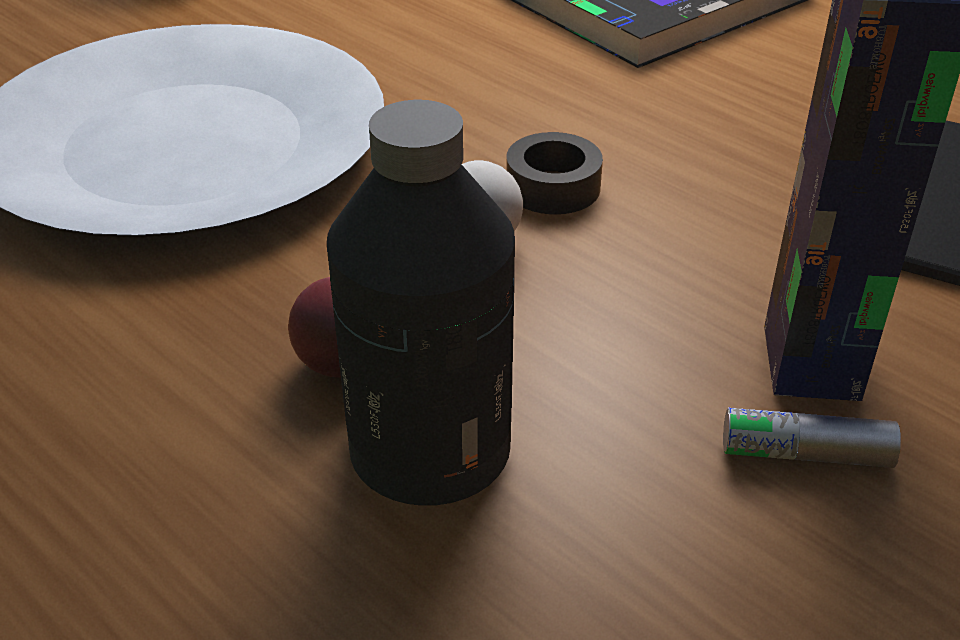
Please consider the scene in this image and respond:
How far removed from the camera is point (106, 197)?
0.582m

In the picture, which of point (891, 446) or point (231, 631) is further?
point (891, 446)

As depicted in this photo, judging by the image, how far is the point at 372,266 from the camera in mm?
365

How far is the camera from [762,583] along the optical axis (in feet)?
1.312

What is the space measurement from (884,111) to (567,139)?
232mm

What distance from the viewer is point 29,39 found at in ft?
2.397

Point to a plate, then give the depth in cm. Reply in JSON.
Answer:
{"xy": [180, 128], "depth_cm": 63.6}

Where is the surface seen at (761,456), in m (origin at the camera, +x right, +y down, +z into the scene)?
(0.110, 0.053, 0.441)

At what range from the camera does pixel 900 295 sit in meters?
0.525

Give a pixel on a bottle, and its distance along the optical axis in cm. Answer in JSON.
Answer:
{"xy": [424, 313], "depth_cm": 36.7}

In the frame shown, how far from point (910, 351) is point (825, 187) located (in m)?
0.126

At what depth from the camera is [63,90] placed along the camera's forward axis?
2.142 ft

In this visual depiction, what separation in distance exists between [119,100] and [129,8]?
13.8 cm

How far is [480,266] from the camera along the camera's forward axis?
368 millimetres

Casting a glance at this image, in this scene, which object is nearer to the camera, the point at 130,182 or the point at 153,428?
the point at 153,428

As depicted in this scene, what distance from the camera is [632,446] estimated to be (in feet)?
1.481

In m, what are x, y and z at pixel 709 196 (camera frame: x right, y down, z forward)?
(0.120, -0.065, 0.589)

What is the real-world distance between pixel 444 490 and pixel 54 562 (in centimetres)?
14.3

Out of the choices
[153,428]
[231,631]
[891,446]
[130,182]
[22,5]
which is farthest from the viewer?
[22,5]
